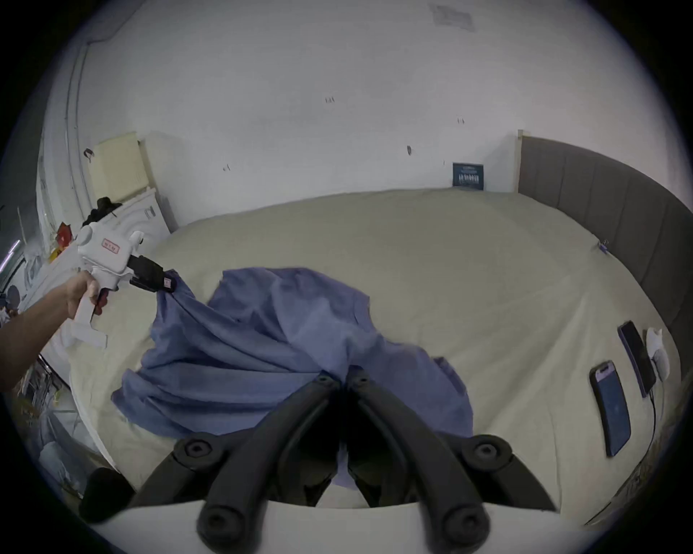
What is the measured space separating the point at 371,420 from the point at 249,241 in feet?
2.107

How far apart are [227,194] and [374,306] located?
46.09 inches

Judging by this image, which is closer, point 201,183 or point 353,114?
point 353,114

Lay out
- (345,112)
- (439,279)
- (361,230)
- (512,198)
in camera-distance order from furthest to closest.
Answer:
1. (345,112)
2. (512,198)
3. (361,230)
4. (439,279)

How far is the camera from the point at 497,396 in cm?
16.4

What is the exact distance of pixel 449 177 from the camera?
0.871m

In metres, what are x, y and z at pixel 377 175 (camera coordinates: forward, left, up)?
(0.914, -0.151, 0.499)

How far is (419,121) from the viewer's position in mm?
729

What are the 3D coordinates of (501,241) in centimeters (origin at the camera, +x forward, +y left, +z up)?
(39.7, -37.1, 8.7)

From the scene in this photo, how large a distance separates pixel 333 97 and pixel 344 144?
0.244 m

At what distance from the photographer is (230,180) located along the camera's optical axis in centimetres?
97.2

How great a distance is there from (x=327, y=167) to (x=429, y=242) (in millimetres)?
719

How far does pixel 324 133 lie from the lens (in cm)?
81.4

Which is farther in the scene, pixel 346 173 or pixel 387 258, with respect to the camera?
pixel 346 173

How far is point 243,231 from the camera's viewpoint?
0.693 metres

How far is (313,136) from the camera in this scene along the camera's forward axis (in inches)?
32.38

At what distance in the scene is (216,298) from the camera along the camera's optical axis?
0.355 m

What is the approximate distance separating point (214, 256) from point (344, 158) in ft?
2.372

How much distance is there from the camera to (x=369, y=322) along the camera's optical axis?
10.92 inches

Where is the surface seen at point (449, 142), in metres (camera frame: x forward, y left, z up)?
(0.767, -0.493, 0.648)

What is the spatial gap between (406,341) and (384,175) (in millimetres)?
889

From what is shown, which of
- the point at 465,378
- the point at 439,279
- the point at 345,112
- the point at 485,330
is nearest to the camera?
the point at 465,378

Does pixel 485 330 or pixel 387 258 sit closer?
pixel 485 330
